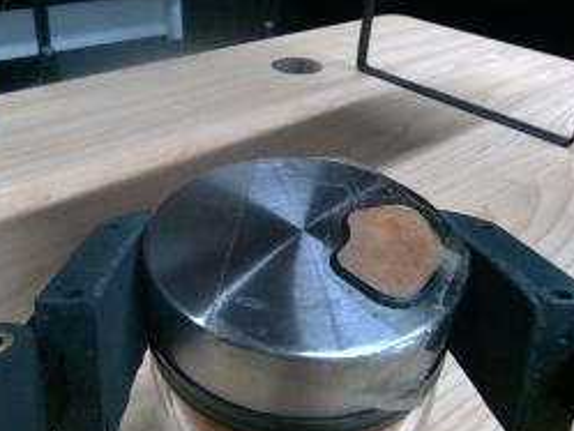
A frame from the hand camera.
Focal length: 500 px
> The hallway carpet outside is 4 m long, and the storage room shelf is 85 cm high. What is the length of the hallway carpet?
The hallway carpet is 4 m long.
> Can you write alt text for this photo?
Two dark gripper fingers on either side of a jar with a shiny metal lid, above a light wood-grain tabletop.
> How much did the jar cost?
The photo can't show that.
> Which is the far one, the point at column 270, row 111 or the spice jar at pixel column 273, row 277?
the point at column 270, row 111
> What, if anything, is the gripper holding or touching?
The gripper is holding a glass jar with a round metal lid between its two dark fingers.
